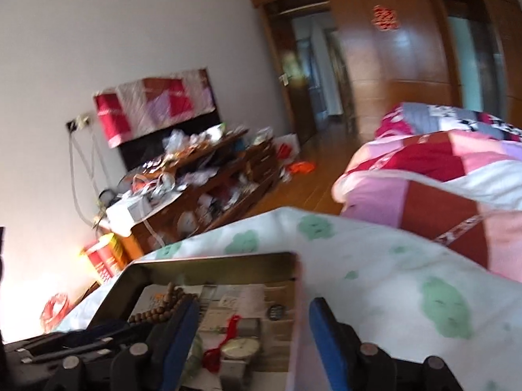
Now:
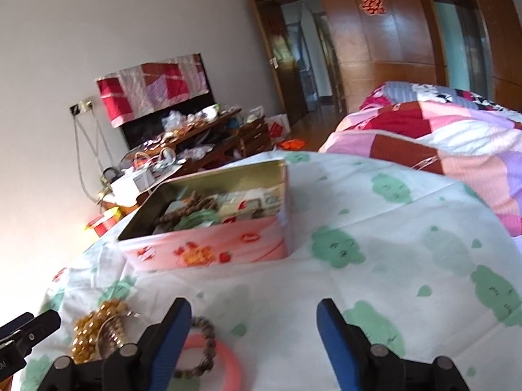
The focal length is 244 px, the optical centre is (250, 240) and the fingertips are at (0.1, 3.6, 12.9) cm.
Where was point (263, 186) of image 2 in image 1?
[265, 281]
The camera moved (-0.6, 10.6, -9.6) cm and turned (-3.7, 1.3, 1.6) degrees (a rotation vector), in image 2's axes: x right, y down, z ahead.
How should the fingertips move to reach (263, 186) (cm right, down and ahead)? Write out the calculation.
Same point in image 1: (265, 281)
Lens distortion: small
Without the rotation = (265, 281) rotated by (3.7, -1.3, -1.6) degrees = (260, 265)
Parallax in y = 265 - 186 = 79 px
Pixels from centre = 265 - 240 = 25 px
Depth = (focal length × move down - pixels from centre × move ahead) / parallax = (244 × 10.6 - 25 × (-9.6)) / 79 = (2586.4 - (-240)) / 79 = 2826.4 / 79 = 35.8 cm
Right of the camera ≈ 1.9 cm
Down from the camera ≈ -8.1 cm
Offset = (right, down, depth) - fingertips = (1.9, -8.1, 35.8) - (0.1, 3.6, 12.9) = (1.8, -11.7, 22.9) cm
Would closing now pinch that exact spot? no
